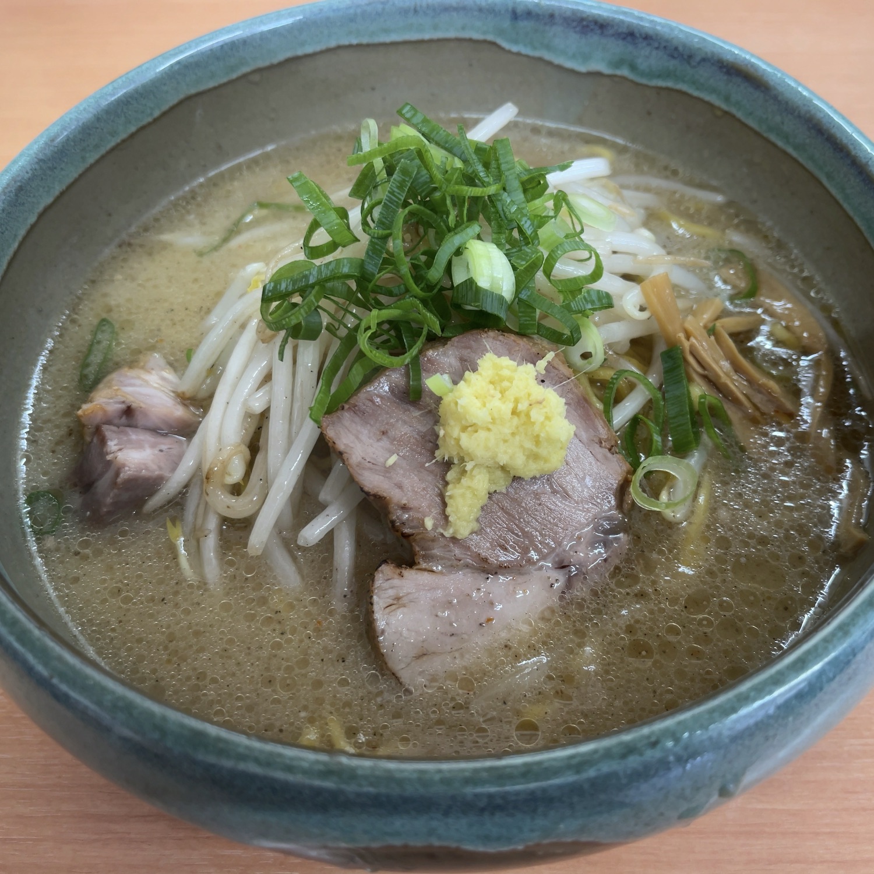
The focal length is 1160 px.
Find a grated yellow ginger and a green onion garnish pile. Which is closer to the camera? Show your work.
Grated yellow ginger: at (497, 434), depth: about 22.1 cm
Green onion garnish pile: at (432, 255), depth: about 24.4 cm
Comparison: 22.1 < 24.4
Closer to the camera: grated yellow ginger
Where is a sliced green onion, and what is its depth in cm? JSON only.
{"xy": [678, 402], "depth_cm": 25.9}
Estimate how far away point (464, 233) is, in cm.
23.8
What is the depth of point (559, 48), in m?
0.302
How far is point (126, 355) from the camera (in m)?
0.281
